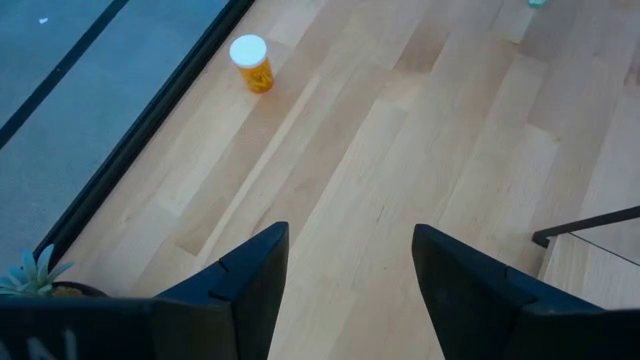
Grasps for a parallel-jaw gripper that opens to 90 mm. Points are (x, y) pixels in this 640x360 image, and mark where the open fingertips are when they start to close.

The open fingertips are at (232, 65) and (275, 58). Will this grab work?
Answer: Yes

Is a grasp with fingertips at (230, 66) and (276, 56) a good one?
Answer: Yes

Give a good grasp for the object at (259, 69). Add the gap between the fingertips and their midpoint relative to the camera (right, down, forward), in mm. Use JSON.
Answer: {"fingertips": [[229, 73], [277, 56]], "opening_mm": 66, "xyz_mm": [-90, -153, 421]}

